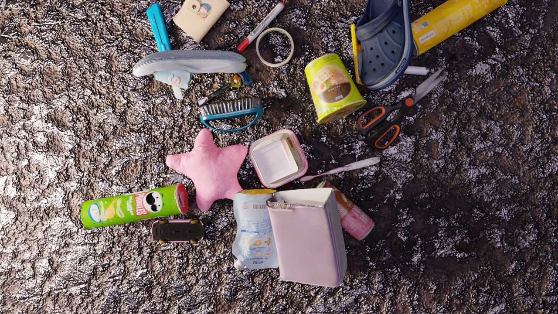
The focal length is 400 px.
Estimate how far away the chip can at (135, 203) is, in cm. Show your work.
Opposite edges: (80, 215), (188, 197)
Physical size across the line of sight ≈ 25.1 cm
Size in pixels = sqrt((188 - 80)^2 + (215 - 197)^2) = 109 px
Distance from the camera = focal length * physical size / size in pixels = 400 * 25.1 / 109 = 92.1 cm
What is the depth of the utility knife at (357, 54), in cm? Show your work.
Opposite edges: (354, 23), (360, 84)
Physical size across the line of sight ≈ 13.7 cm
Size in pixels = sqrt((360 - 354)^2 + (84 - 23)^2) = 61 px
Distance from the camera = focal length * physical size / size in pixels = 400 * 13.7 / 61 = 89.8 cm
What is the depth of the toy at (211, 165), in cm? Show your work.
Opposite edges: (194, 185), (247, 145)
Physical size across the line of sight ≈ 14.9 cm
Size in pixels = sqrt((247 - 194)^2 + (185 - 145)^2) = 66 px
Distance from the camera = focal length * physical size / size in pixels = 400 * 14.9 / 66 = 90.3 cm
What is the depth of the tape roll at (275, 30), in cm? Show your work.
Opposite edges: (275, 27), (275, 67)
Physical size across the line of sight ≈ 9.0 cm
Size in pixels = 67 - 27 = 40 px
Distance from the camera = focal length * physical size / size in pixels = 400 * 9.0 / 40 = 90.0 cm
